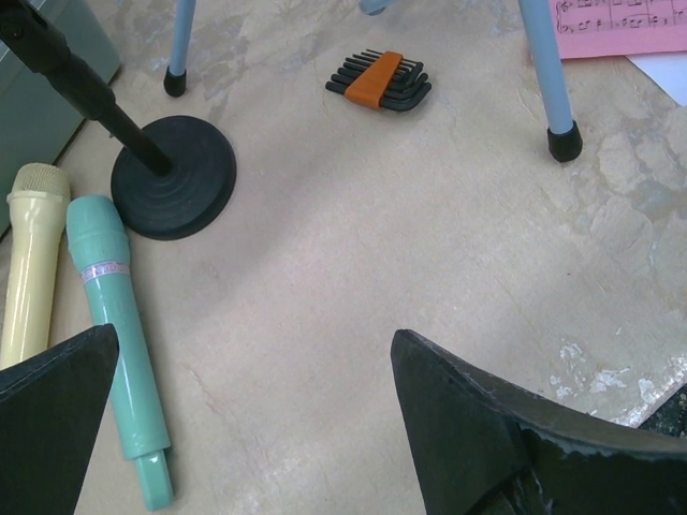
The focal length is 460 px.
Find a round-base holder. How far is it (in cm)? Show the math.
Position in the image: (167, 204)
Endpoints: (128, 226), (219, 131)
Size in pixels = sqrt((219 - 128)**2 + (226 - 131)**2) = 132 px
Physical size ~ 10.8 cm
Depth = focal length * physical size / size in pixels = 460 * 10.8 / 132 = 37.6 cm
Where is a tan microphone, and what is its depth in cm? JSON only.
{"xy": [41, 192], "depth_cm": 37.4}
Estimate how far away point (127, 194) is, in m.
0.381
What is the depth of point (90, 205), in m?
0.361
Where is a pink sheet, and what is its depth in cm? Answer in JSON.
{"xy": [603, 27], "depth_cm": 33.4}
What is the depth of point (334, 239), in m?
0.347
